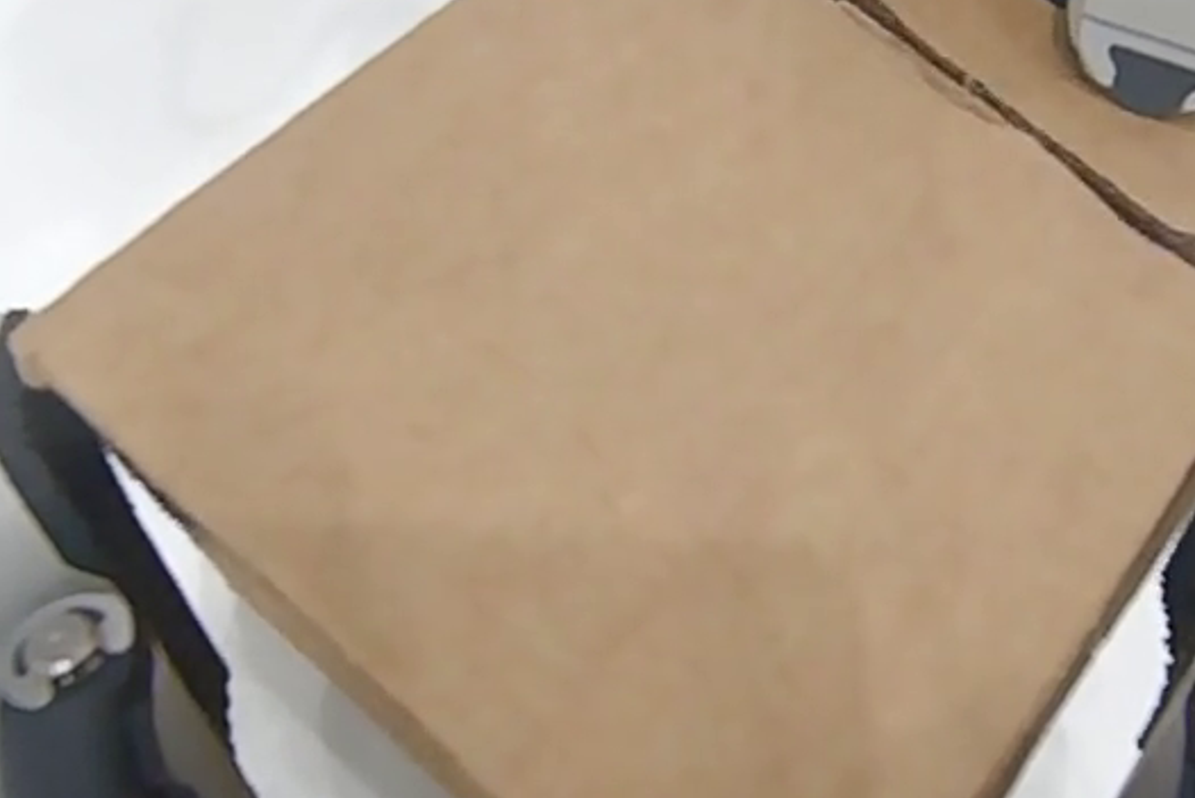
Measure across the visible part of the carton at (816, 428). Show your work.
Real span ≈ 8.2 cm
Edges: (398, 41), (1077, 669)
Span in pixels = sqrt((1077 - 398)^2 + (669 - 41)^2) = 925 px
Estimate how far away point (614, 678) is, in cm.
7.8
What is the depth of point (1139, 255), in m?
0.10
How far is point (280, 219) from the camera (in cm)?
9.1
